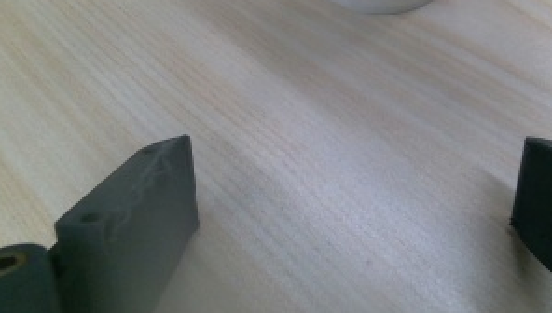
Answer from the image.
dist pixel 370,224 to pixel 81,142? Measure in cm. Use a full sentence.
Going straight from pixel 370,224 to pixel 81,142 covers 8.5 cm.

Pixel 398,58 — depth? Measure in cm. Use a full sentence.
Pixel 398,58 sits 12.6 cm from the camera.

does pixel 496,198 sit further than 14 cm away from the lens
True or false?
False

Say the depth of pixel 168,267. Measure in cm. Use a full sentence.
From the lens, pixel 168,267 is about 8.3 cm away.

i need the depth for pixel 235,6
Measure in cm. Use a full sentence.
The camera depth at pixel 235,6 is 14.2 cm.

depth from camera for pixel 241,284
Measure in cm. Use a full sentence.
The camera depth at pixel 241,284 is 10.1 cm.

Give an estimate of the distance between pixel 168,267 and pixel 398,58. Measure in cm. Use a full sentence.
Pixel 168,267 and pixel 398,58 sit about 9.1 cm from each other.

